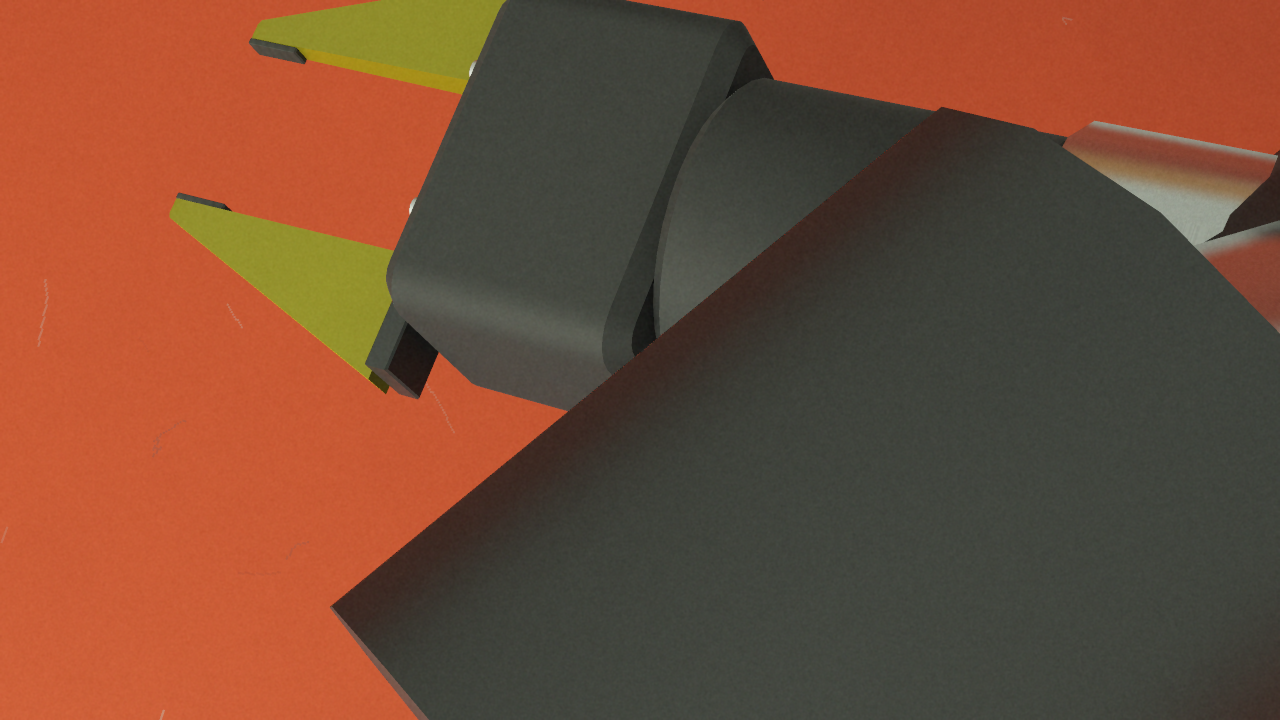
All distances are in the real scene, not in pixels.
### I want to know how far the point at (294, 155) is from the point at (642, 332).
282 mm

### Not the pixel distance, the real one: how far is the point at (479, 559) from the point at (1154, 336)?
89 mm

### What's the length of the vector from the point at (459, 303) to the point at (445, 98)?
261 mm

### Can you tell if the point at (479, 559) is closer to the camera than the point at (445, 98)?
yes

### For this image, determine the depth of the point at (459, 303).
441 mm

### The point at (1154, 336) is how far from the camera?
266 mm

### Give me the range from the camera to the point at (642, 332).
432 mm

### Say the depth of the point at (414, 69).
497 mm

